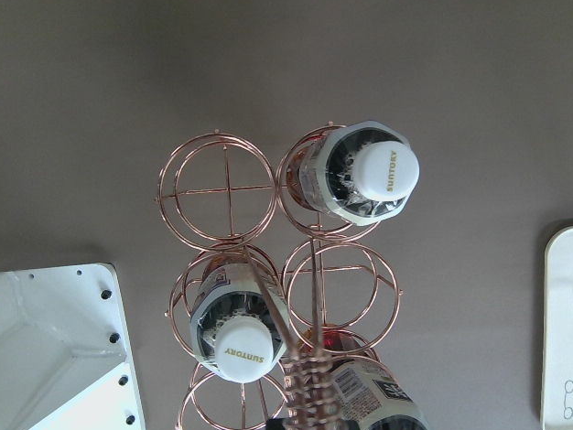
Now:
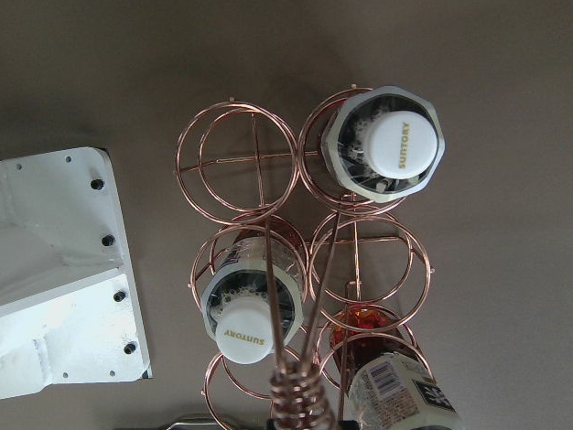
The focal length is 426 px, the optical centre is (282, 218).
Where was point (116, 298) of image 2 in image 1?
[121, 383]
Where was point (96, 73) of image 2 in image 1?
[105, 203]
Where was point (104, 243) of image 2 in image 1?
[112, 341]
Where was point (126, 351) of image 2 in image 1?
[128, 423]
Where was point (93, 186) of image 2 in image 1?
[103, 296]
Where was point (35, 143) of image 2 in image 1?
[45, 255]
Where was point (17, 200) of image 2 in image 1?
[29, 304]
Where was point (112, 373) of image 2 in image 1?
out of view
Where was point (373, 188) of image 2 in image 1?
moved
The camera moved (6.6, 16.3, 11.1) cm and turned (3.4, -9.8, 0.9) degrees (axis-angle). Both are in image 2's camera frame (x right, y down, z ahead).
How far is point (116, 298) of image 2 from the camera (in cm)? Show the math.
In image 1: (121, 383)
Lens distortion: small
Without the rotation = (121, 383) rotated by (-3.4, 9.8, -0.9) degrees = (200, 406)
Disparity in y = 406 − 298 = 108 px
Pixels from centre = 406 − 218 = 188 px
Depth = (focal length × move down − pixels from centre × move ahead) / disparity = (426 × 16.3 − 188 × 11.1) / 108 = (6943.8 − 2086.8) / 108 = 4857 / 108 = 45.0 cm
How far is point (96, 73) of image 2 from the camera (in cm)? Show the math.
In image 1: (105, 203)
Lens distortion: small
Without the rotation = (105, 203) rotated by (-3.4, 9.8, -0.9) degrees = (186, 231)
Disparity in y = 231 − 73 = 158 px
Pixels from centre = 231 − 218 = 13 px
Depth = (focal length × move down − pixels from centre × move ahead) / disparity = (426 × 16.3 − 13 × 11.1) / 158 = (6943.8 − 144.3) / 158 = 6799.5 / 158 = 43.0 cm
